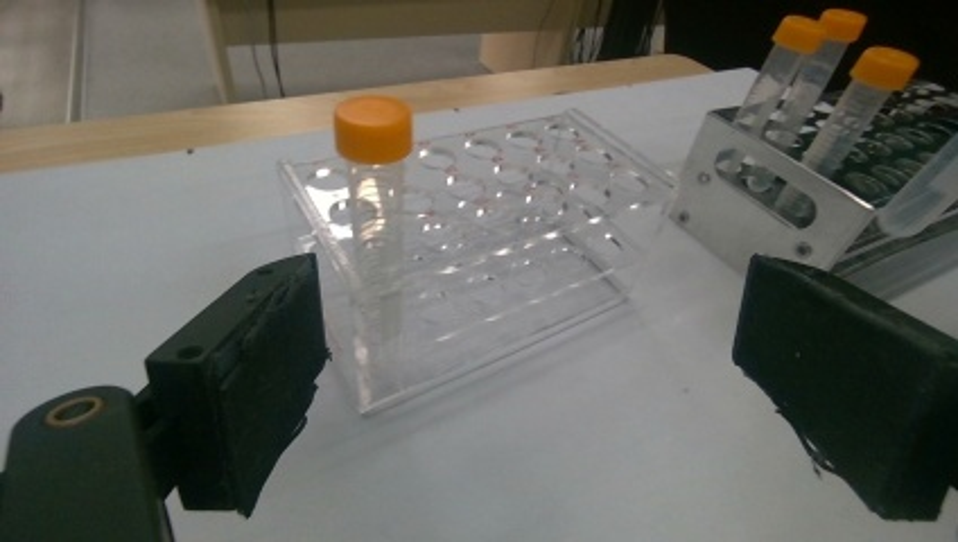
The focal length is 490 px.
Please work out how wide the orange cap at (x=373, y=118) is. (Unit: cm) ~1.9 centimetres
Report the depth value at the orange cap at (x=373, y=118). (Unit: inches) ~5.0 inches
